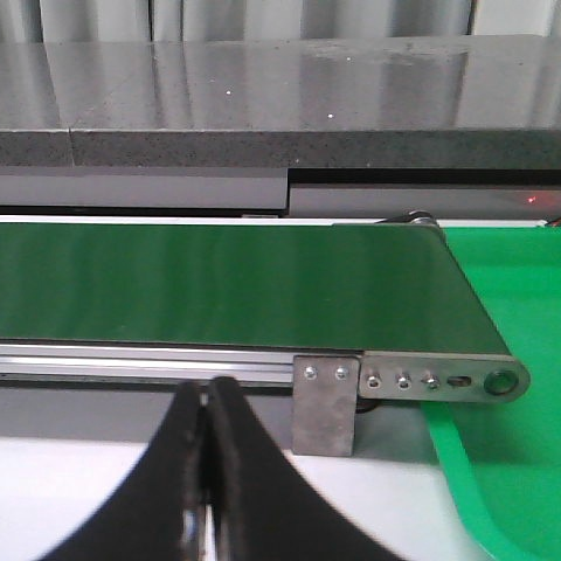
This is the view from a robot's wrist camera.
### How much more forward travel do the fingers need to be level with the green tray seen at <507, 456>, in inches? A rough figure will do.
Approx. 7 inches.

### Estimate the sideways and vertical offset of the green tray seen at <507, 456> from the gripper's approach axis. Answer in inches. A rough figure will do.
Move the gripper 7 inches right and 6 inches down.

